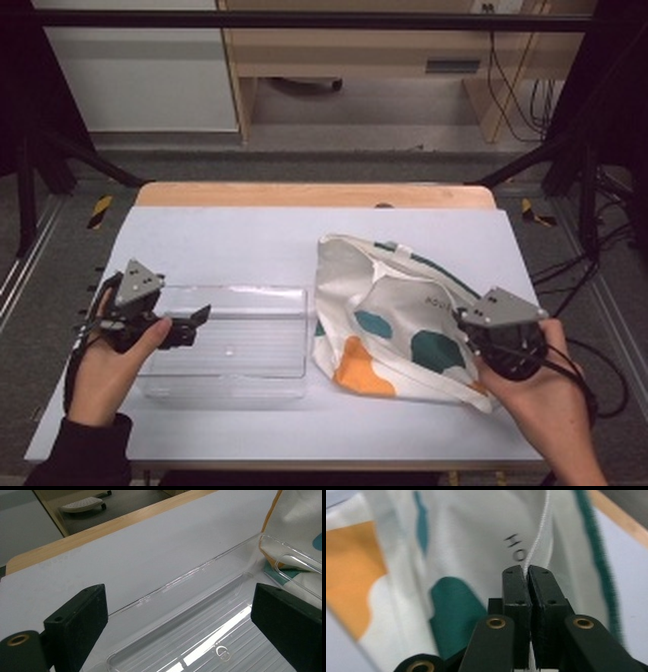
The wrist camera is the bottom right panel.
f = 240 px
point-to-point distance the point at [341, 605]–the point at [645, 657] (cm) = 35.4
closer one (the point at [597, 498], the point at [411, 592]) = point at [411, 592]
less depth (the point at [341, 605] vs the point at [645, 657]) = point at [341, 605]
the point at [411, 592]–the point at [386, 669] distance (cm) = 6.8
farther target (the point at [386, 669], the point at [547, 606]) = point at [386, 669]
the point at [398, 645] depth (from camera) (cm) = 21.5
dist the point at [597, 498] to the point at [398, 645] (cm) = 45.8
